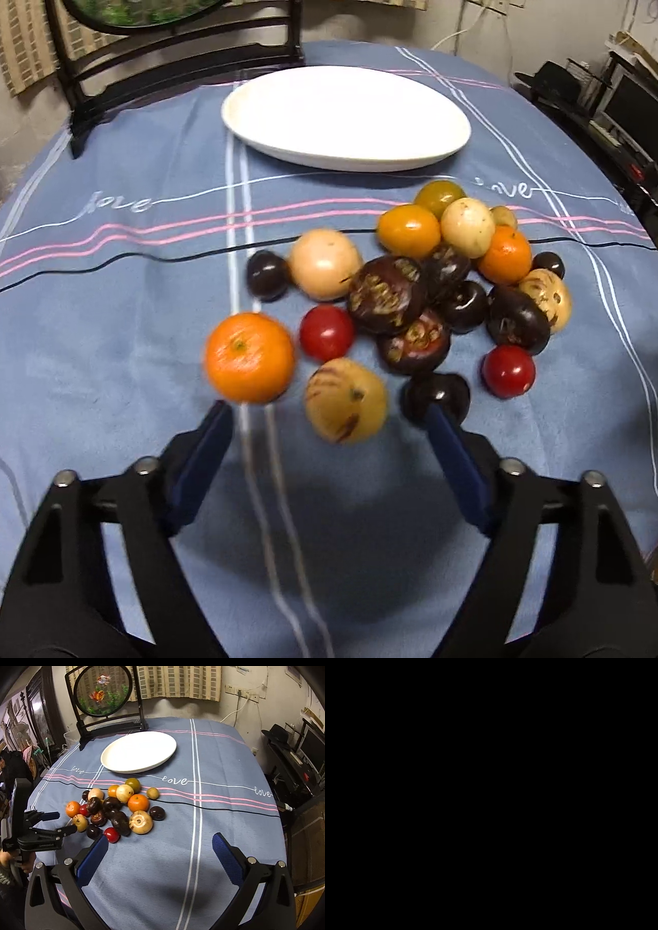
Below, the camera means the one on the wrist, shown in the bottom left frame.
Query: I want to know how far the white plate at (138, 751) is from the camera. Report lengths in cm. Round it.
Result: The estimated depth of the white plate at (138, 751) from the camera is 42cm.
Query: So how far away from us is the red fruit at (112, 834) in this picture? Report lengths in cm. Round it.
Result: Relative to the camera, the red fruit at (112, 834) sits at a depth of 22cm.
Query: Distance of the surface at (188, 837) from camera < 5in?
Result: No
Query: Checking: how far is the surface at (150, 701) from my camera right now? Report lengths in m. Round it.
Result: The estimated depth of the surface at (150, 701) from the camera is 0.88m.
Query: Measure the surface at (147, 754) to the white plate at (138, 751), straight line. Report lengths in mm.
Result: Measured in 3D, the distance from the surface at (147, 754) to the white plate at (138, 751) is 45mm.
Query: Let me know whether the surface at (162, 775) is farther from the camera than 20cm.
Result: Yes
